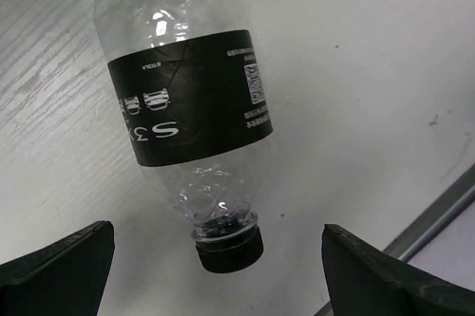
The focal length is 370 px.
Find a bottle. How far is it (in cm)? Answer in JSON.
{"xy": [172, 19], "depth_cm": 13.3}
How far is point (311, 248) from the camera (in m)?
0.226
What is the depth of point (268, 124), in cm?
15.4
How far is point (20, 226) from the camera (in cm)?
18.7
